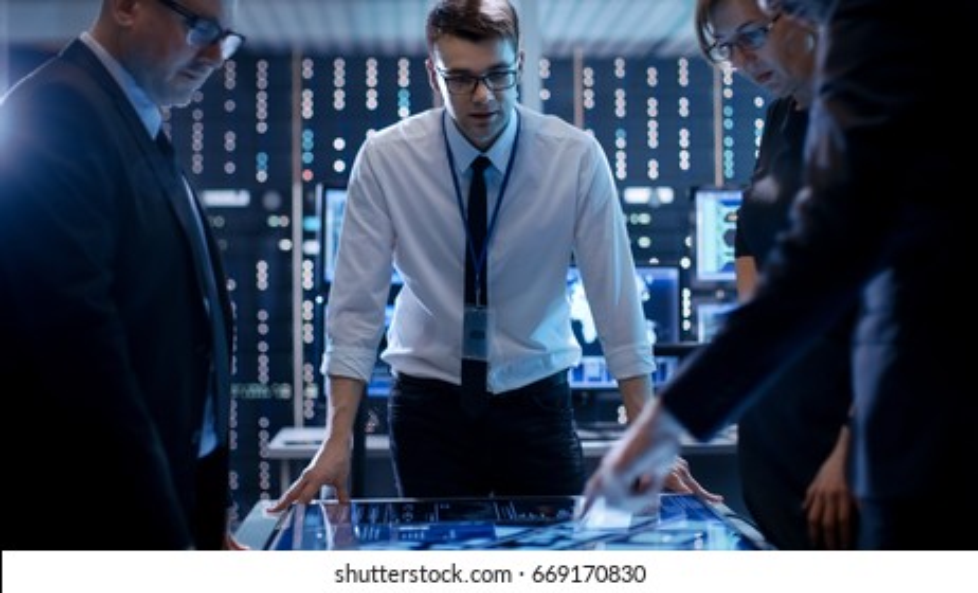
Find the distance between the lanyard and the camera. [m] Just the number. 3.29
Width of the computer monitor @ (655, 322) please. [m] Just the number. 0.43
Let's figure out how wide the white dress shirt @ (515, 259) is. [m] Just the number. 0.56
